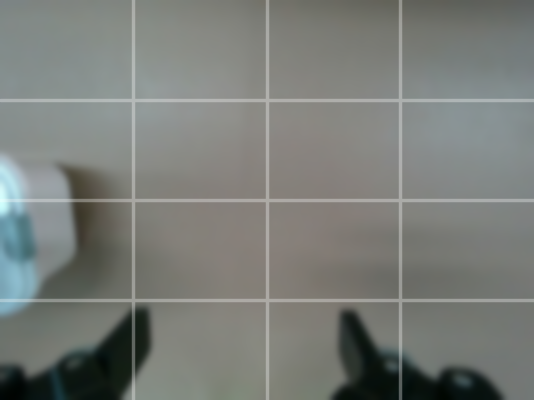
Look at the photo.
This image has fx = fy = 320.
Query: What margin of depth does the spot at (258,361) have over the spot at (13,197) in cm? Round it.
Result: 20 cm
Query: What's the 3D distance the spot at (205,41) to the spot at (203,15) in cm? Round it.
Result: 4 cm
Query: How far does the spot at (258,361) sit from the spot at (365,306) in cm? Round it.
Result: 23 cm
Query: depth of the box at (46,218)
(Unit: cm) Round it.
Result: 49 cm
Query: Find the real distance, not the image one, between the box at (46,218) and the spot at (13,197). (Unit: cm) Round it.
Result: 7 cm
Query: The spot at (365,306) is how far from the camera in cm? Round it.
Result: 60 cm
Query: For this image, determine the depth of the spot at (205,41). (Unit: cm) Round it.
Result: 54 cm
